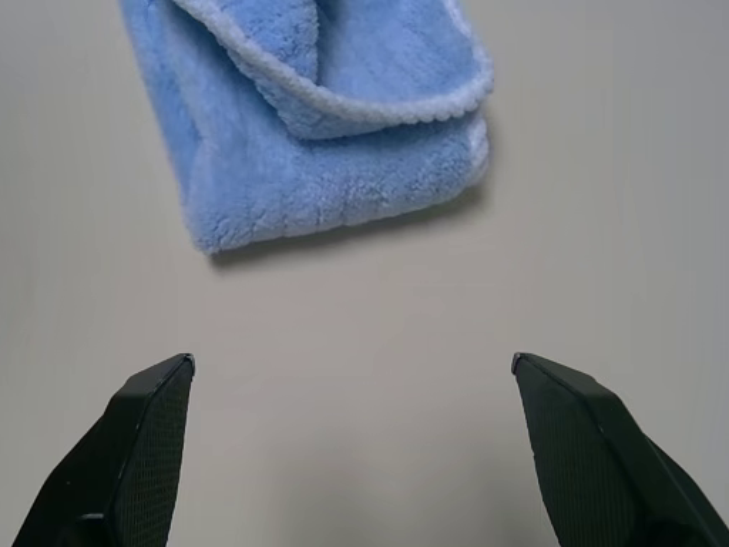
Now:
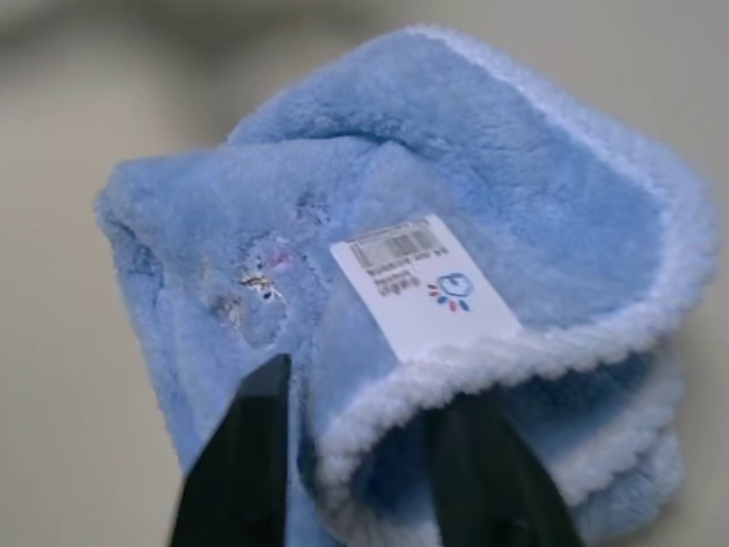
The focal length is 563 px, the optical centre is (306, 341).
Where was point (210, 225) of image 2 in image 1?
out of view
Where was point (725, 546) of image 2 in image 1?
[511, 239]
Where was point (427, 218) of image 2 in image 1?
out of view
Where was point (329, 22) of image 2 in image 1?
out of view
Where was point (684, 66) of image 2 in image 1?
out of view
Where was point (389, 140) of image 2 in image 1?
out of view
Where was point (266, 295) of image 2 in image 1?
out of view
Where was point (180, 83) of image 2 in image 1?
out of view
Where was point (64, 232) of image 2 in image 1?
out of view
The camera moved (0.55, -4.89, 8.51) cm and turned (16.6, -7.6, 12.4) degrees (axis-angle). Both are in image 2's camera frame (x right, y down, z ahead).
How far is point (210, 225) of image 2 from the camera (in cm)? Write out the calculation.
Same point in image 1: out of view, so can't triangulate
Depth by eye: about 15.9 cm
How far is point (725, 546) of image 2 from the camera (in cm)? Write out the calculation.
Same point in image 1: (511, 239)
Lens distortion: small
Corrected for the turn = (511, 239) rotated by (-16.6, 7.6, -12.4) degrees = (584, 350)
Disparity in y = 350 - 546 = -196 px
Pixels from centre = 350 - 341 = 9 px
Depth = (focal length * move down - pixels from centre * move ahead) / disparity = (563 * (-4.89) - 9 * 8.51) / (-196) = (-2753.07 - 76.59) / (-196) = -2829.66 / (-196) = 14.4 cm
